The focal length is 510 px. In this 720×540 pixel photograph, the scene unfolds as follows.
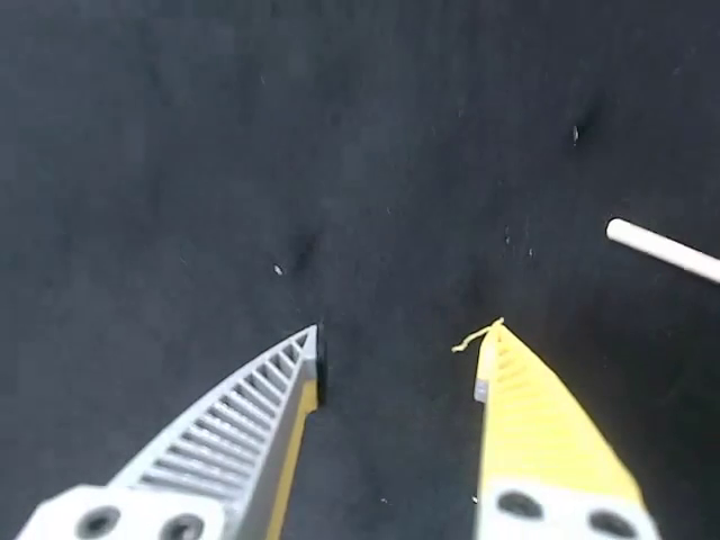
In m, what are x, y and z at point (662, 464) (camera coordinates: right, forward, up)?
(0.096, 0.156, -0.061)

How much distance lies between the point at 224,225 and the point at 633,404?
15.1cm

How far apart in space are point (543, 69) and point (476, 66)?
2.3 cm

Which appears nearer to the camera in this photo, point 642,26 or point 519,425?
point 519,425

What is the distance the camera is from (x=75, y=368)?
195 mm

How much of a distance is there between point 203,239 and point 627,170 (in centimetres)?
15.1

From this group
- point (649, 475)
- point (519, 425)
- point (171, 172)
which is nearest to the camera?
point (519, 425)

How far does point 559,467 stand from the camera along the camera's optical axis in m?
0.083

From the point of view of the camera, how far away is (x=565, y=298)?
0.549 ft

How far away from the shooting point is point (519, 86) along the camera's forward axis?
7.09 inches

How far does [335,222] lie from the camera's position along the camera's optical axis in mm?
185

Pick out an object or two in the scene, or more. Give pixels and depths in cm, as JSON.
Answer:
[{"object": "black cloth", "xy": [226, 135], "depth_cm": 19.8}, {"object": "loose wooden chopstick", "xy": [664, 249], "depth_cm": 16.3}]

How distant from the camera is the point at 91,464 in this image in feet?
0.620

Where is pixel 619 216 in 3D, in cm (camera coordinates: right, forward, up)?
(8.9, 16.8, 1.5)

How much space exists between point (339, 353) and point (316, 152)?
0.074 metres

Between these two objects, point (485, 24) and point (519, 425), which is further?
point (485, 24)

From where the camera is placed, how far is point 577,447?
87 mm

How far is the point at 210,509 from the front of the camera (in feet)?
0.239
